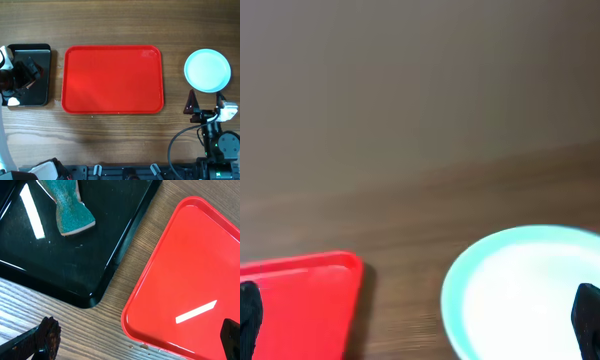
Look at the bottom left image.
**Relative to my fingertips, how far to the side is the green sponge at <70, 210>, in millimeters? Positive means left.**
97

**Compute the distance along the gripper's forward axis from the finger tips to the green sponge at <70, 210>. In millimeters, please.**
167

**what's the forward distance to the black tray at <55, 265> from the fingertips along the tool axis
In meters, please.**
0.163

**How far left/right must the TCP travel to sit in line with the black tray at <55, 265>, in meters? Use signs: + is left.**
0.135

